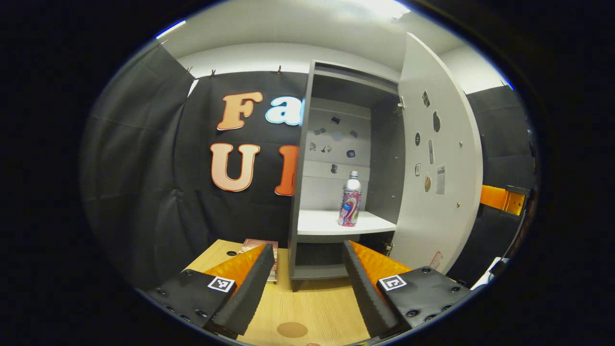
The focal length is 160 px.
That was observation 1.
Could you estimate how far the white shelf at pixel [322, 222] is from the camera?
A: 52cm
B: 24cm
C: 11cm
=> A: 52cm
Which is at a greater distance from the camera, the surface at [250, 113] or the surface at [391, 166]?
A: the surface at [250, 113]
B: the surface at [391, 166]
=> A: the surface at [250, 113]
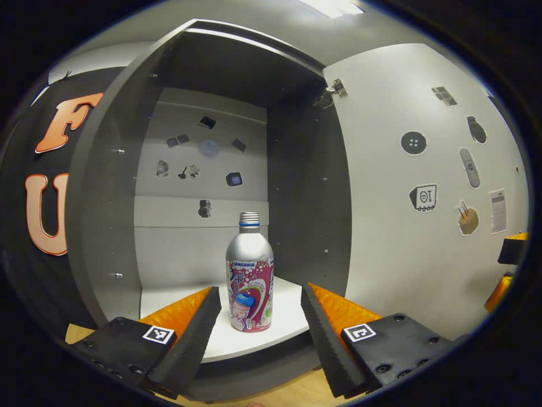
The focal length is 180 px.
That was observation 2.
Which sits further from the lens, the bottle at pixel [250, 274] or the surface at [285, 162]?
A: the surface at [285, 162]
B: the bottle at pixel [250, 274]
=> A: the surface at [285, 162]
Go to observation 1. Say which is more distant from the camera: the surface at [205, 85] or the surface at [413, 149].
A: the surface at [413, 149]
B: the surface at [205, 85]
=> B: the surface at [205, 85]
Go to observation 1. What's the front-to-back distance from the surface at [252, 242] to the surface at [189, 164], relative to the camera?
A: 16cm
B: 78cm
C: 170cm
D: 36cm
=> A: 16cm
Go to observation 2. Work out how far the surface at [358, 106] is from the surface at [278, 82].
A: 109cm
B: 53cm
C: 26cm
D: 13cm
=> C: 26cm
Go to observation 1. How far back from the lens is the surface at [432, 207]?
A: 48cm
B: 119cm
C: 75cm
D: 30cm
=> D: 30cm
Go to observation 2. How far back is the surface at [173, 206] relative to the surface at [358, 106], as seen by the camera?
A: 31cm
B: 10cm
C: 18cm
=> B: 10cm
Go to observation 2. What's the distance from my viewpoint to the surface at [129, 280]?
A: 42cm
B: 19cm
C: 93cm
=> B: 19cm
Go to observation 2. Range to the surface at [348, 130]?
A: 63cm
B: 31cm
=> B: 31cm
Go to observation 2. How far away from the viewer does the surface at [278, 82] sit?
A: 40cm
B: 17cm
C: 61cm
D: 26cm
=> A: 40cm
